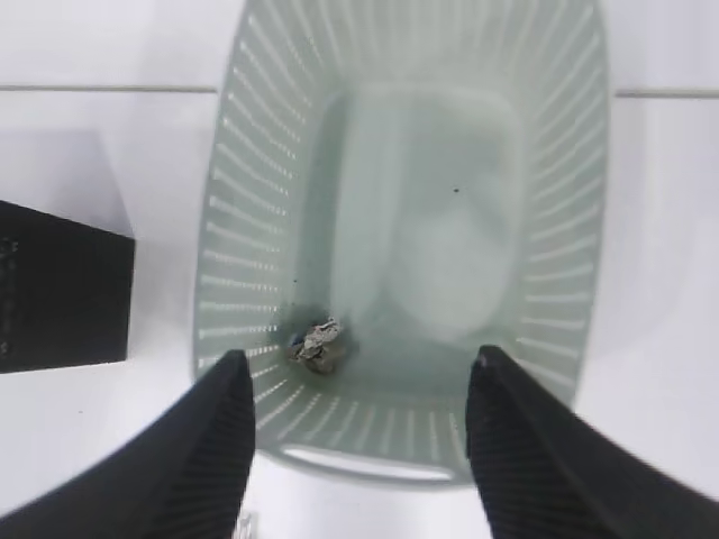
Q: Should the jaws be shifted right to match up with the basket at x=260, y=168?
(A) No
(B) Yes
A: A
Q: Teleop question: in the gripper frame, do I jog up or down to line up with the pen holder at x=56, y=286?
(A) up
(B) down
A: B
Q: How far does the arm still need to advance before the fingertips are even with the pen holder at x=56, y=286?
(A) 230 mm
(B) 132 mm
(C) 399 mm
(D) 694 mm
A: B
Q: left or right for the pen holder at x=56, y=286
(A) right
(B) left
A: B
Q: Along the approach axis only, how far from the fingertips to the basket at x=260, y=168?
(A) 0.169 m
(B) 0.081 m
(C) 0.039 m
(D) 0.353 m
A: A
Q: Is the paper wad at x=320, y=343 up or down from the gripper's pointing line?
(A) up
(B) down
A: B
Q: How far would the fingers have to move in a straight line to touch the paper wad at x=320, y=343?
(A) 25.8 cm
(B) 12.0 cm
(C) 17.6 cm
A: C
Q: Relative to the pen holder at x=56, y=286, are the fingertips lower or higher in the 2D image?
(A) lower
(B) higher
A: A
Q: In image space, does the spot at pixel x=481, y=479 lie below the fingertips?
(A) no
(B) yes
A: B
